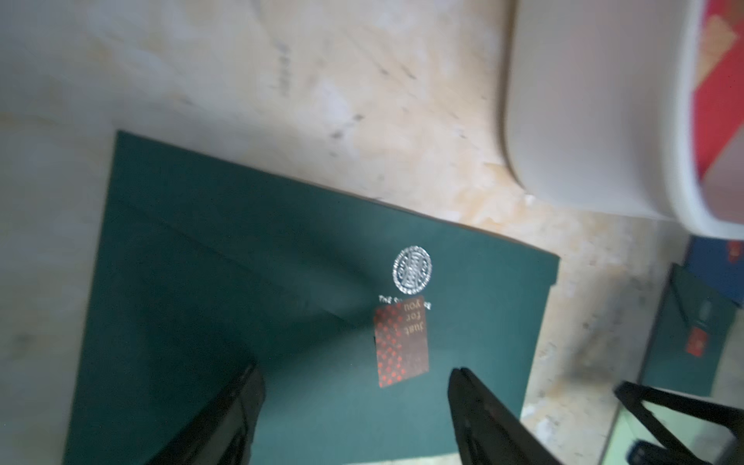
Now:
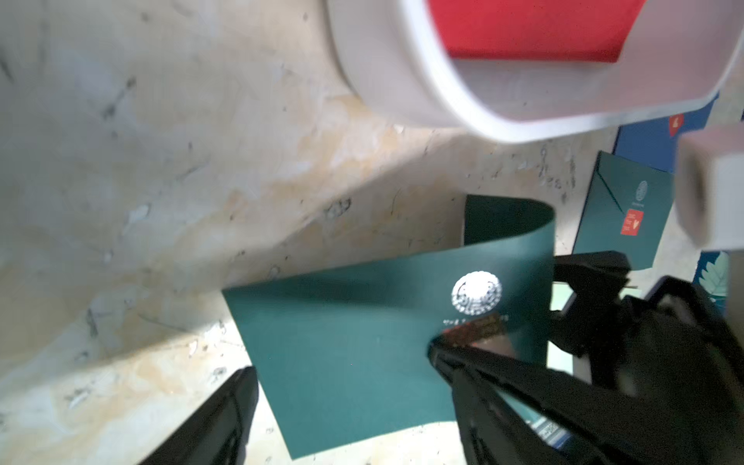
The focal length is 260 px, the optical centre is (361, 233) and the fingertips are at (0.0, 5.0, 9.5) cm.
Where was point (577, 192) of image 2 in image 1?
[652, 297]
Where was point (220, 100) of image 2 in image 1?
[413, 146]
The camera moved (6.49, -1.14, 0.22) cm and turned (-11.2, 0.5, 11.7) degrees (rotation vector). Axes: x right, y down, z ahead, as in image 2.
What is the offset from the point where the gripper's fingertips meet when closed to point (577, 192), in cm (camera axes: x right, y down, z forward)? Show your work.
Match in image 1: (652, 297)
Lens distortion: small
With the camera's turn undone = (652, 297) rotated by (11.2, -0.5, -11.7) degrees = (647, 186)
Shift in x = 647 - 577 = 70 px
Pixels from centre = 647 - 361 = 286 px
Depth = (focal length * move right - pixels from centre * move ahead) / shift = (260 * 6.49 - 286 * 0.22) / 70 = (1687.4 - 62.92) / 70 = 1624.48 / 70 = 23.2 cm
Right of the camera: about 19.4 cm
Down from the camera: about -3.4 cm
Offset = (right, down, depth) - fingertips = (19.4, -3.4, 23.2) - (0.0, 5.0, 9.5) = (19.4, -8.4, 13.7) cm
Between the fingers? no
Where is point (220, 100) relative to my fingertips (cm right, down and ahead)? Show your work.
Match in image 1: (413, 146)
Lens distortion: small
With the camera's turn undone = (413, 146) rotated by (11.2, -0.5, -11.7) degrees = (390, 75)
Shift in x = 390 - 220 = 170 px
Pixels from centre = 390 - 361 = 29 px
Depth = (focal length * move right - pixels from centre * move ahead) / shift = (260 * 6.49 - 29 * 0.22) / 170 = (1687.4 - 6.38) / 170 = 1681.02 / 170 = 9.9 cm
Right of the camera: about -5.3 cm
Down from the camera: about -4.7 cm
Offset = (right, down, depth) - fingertips = (-5.3, -4.7, 9.9) - (0.0, 5.0, 9.5) = (-5.3, -9.7, 0.4) cm
Between the fingers? no
